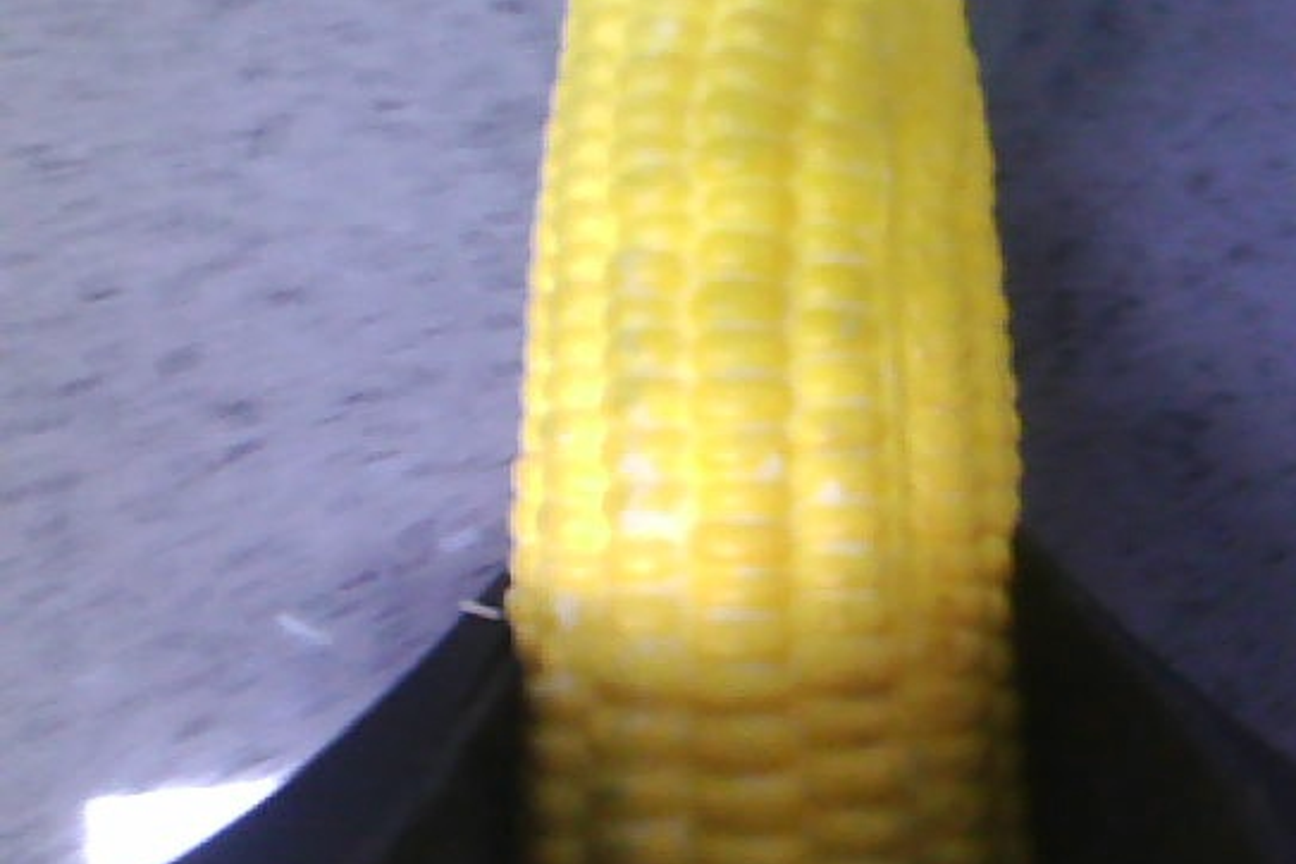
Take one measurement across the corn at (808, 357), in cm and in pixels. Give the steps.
True span ≈ 4.3 cm
Edges: (526, 363), (1010, 354)
Span in pixels = √((1010 − 526)² + (363 − 354)²) = 484 px
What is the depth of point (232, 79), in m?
0.164
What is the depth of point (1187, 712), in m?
0.078
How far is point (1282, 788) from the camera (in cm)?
7.1
